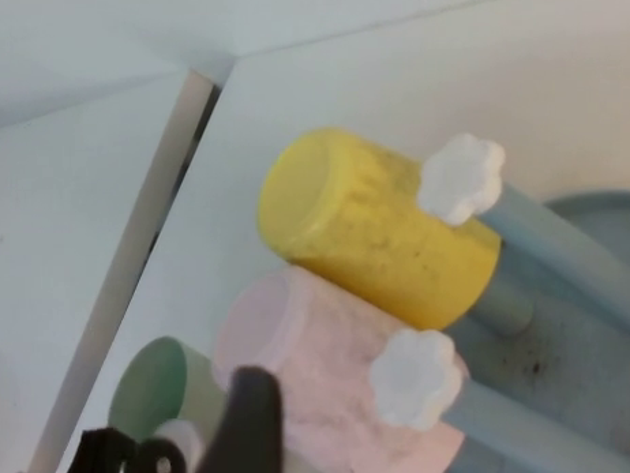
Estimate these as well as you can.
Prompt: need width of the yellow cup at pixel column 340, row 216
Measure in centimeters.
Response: 6 cm

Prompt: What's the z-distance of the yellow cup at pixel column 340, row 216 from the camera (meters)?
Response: 0.32 m

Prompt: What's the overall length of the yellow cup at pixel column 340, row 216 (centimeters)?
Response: 10 cm

